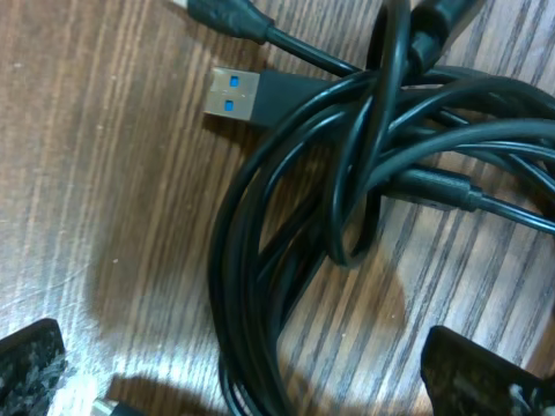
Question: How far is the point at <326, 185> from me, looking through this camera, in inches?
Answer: It's about 3.0 in away.

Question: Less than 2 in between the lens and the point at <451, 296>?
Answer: No.

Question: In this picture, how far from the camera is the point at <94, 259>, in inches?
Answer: Approximately 4.1 in.

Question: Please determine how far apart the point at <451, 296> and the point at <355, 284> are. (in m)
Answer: I get 0.028 m.

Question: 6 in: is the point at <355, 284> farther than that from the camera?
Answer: No.

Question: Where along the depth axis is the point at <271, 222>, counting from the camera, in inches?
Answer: The depth is 4.1 in.

